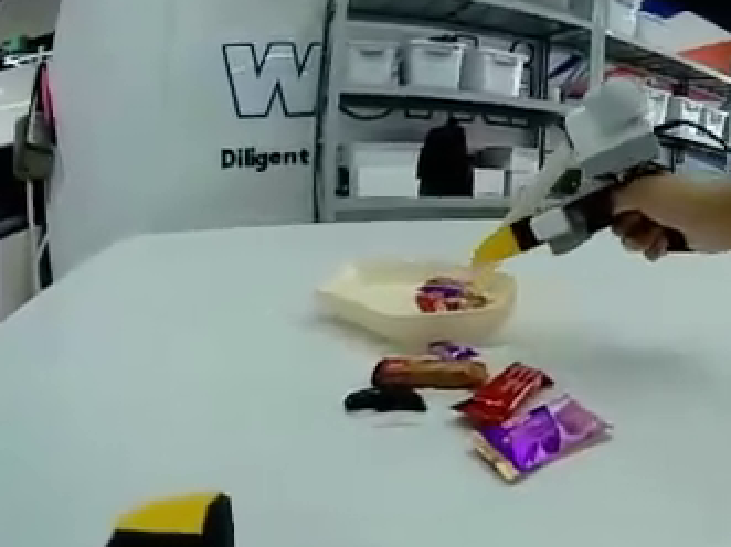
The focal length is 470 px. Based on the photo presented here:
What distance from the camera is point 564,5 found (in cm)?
275.4

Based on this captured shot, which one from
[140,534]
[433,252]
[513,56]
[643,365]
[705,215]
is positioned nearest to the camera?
[140,534]

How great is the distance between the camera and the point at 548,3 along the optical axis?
8.934ft

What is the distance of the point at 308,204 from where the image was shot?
2700 mm

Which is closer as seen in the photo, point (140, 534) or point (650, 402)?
point (140, 534)

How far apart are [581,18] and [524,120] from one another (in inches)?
31.75

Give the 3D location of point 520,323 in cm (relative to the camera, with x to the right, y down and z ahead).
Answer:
(15.8, 5.1, 46.0)

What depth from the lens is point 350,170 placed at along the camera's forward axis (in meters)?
2.359

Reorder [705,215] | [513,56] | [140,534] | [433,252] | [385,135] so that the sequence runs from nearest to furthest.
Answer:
[140,534] → [705,215] → [433,252] → [513,56] → [385,135]

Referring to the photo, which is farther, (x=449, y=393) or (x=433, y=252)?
(x=433, y=252)

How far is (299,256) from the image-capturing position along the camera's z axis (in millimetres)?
779

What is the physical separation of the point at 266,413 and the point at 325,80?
8.169 feet

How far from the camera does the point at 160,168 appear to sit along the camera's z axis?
2.452 m

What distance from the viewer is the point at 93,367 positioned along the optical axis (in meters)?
0.368

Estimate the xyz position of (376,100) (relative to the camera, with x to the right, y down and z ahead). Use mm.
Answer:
(27, -1008, 2614)

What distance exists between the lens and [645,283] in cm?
60.3

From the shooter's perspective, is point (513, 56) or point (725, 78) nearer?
point (513, 56)

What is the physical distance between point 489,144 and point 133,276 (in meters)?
2.575

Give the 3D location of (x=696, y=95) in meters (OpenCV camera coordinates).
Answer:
(2.674, -1.580, 2.996)

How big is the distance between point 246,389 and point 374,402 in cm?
10.3

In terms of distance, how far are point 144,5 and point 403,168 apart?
184.9 cm

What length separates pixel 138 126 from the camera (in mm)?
2364

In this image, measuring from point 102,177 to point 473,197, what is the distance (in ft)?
6.815
